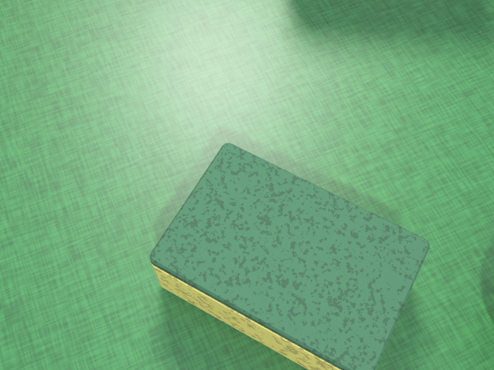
**Question:** Looking at this photo, what's the depth of the sponge at (289, 263)? A rough figure will do. Say it as you would aloud.
**Answer:** Twenty-six centimetres

**Question:** What's the camera's distance to the point at (291, 274)? A rough figure will do. Say it as you would aloud.
**Answer:** Twenty-six centimetres

**Question:** Along the viewing direction, how far away is the point at (326, 296)? A rough figure will do. Say it as you would aloud.
**Answer:** Twenty-five centimetres

**Question:** What is the direct line distance between the point at (326, 296) and the sponge at (289, 263)? A rough figure will do. Say it as you would aloud.
**Answer:** Two centimetres

**Question:** What is the distance between the camera and the point at (333, 344)? A rough figure will do. Say it as you would aloud.
**Answer:** Twenty-four centimetres

